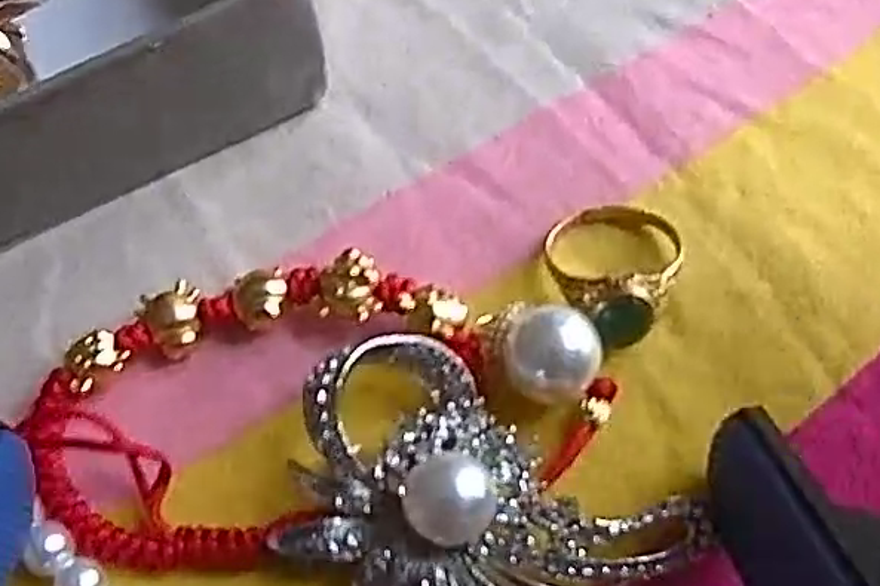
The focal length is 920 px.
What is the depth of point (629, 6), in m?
0.170
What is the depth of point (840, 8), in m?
0.164
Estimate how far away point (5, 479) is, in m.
0.103
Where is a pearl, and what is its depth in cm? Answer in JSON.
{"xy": [451, 497], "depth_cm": 10.7}
